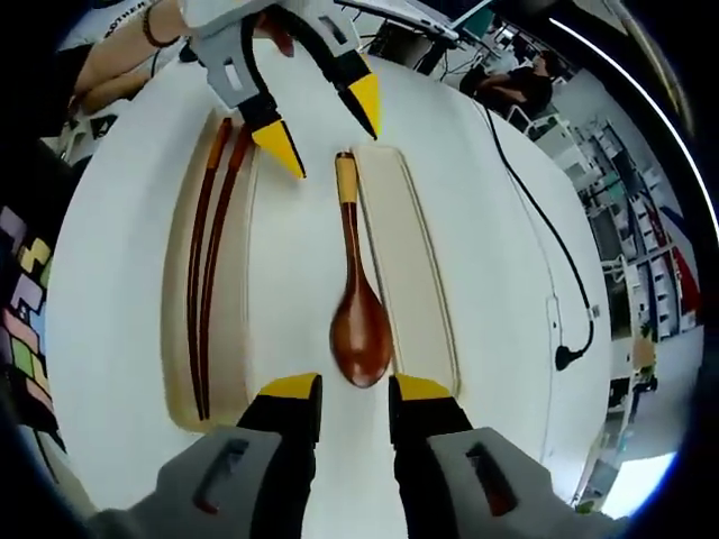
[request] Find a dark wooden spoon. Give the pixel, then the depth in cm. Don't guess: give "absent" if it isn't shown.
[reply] x=360, y=328, 15 centimetres
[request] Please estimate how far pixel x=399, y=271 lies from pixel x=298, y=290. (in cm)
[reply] approximately 8 centimetres
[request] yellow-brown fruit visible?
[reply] no
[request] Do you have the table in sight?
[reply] yes
